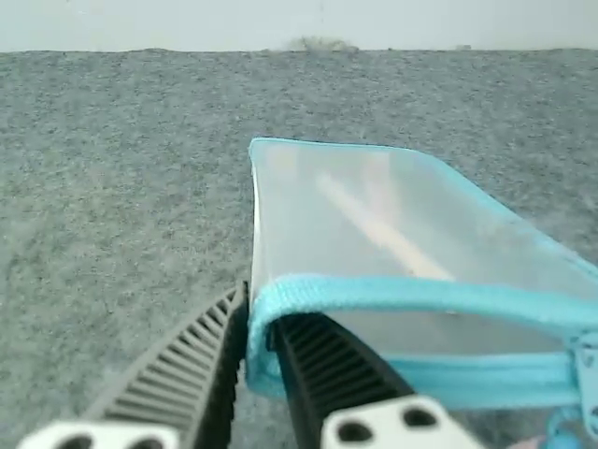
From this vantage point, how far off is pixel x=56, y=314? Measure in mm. 221 mm
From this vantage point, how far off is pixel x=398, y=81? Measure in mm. 385 mm
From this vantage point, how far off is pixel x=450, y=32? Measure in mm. 416 mm
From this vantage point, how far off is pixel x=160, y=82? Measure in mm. 374 mm
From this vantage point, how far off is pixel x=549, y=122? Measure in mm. 349 mm
